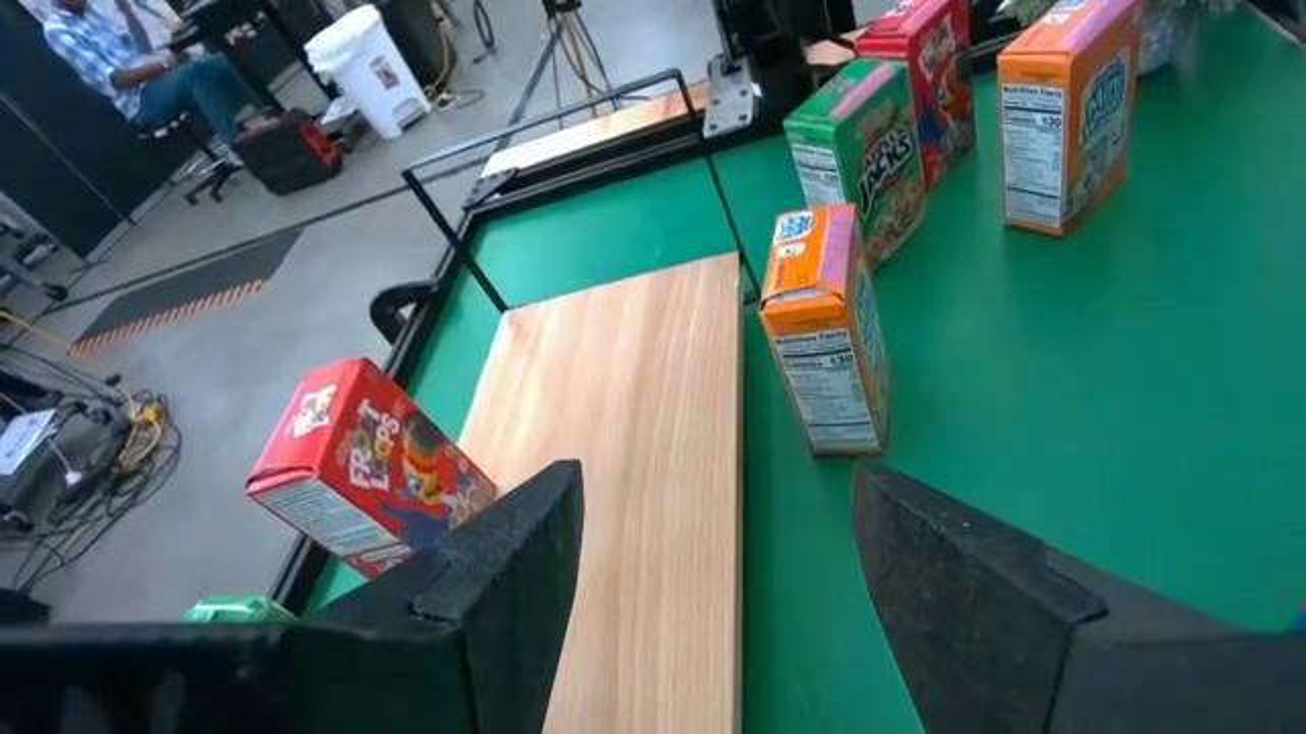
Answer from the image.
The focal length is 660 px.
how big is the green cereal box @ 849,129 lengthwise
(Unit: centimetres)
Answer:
Maybe 13 cm.
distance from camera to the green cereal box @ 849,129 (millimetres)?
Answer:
394 mm from the camera.
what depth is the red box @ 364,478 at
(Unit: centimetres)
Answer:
It's about 30 cm away.
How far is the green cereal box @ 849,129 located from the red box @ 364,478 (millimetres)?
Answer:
The distance is about 329 mm.
